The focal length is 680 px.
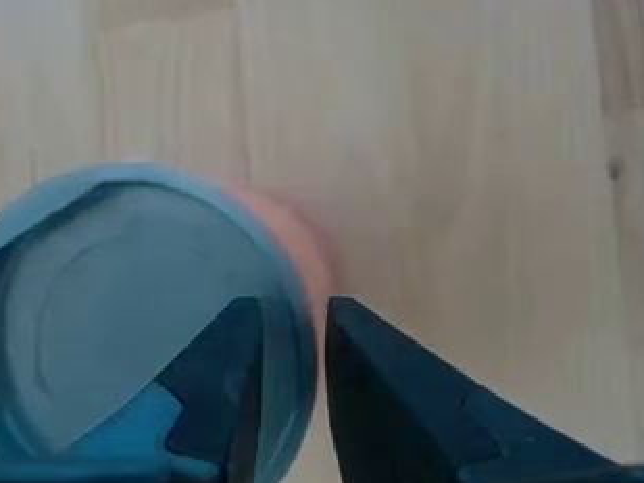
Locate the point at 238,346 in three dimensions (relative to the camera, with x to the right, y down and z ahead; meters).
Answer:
(-0.011, 0.013, 0.085)

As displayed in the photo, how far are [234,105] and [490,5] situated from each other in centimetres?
7.4

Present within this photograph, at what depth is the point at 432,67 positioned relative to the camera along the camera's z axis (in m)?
0.19

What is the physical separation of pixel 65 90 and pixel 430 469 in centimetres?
16.9

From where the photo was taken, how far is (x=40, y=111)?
0.20 metres

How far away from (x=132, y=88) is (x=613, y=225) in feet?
0.45

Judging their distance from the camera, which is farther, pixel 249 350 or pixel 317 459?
pixel 317 459

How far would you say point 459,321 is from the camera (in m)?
0.19

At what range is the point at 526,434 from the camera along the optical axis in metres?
0.07

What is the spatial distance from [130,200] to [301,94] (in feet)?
0.29

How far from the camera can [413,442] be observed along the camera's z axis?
0.07 metres

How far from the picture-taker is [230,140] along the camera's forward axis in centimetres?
19.1

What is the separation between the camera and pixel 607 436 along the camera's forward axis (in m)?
0.19

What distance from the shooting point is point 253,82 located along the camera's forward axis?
0.19 metres

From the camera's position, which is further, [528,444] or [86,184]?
[86,184]

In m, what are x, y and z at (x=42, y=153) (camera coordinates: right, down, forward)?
(-0.085, -0.027, 0.196)

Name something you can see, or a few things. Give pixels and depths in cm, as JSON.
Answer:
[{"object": "pink-labelled can", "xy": [117, 317], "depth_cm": 11.6}]

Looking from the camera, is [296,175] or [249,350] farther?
[296,175]
